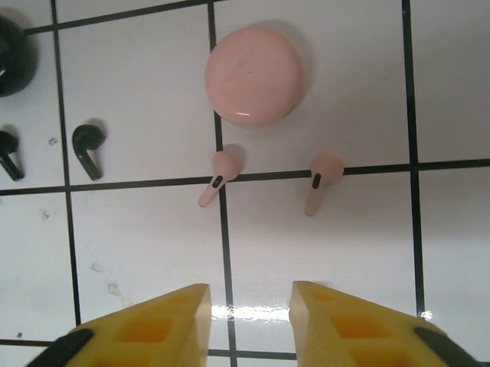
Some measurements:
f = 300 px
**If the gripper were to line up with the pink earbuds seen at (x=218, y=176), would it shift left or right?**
left

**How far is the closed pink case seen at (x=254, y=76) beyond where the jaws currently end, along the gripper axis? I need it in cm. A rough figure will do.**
roughly 8 cm

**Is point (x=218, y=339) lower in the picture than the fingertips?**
yes

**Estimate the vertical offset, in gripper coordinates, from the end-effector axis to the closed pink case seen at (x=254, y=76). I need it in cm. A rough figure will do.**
up: 6 cm

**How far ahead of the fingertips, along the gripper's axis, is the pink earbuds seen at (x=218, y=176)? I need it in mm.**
roughly 72 mm

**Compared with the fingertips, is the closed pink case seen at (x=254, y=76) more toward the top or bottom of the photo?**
top

